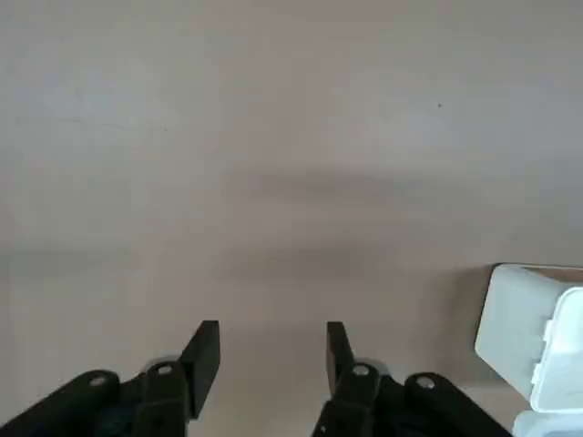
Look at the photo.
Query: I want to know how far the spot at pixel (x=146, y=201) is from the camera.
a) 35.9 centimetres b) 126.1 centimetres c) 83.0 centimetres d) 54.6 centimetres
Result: a
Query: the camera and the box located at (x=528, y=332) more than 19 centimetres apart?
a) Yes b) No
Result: a
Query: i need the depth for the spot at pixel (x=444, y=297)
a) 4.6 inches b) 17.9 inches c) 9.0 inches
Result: b
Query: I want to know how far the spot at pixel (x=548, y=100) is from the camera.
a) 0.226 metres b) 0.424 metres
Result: b
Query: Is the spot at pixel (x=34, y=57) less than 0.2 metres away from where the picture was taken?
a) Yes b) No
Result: b
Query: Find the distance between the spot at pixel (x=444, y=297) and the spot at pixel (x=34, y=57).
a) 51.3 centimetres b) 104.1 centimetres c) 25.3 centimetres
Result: a
